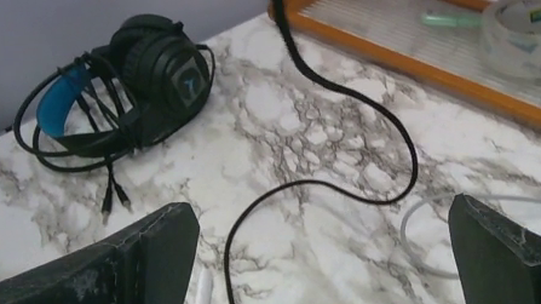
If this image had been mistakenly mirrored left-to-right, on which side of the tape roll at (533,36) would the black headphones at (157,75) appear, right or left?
right
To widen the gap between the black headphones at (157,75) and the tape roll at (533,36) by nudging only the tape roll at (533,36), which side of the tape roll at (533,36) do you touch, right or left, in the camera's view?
left
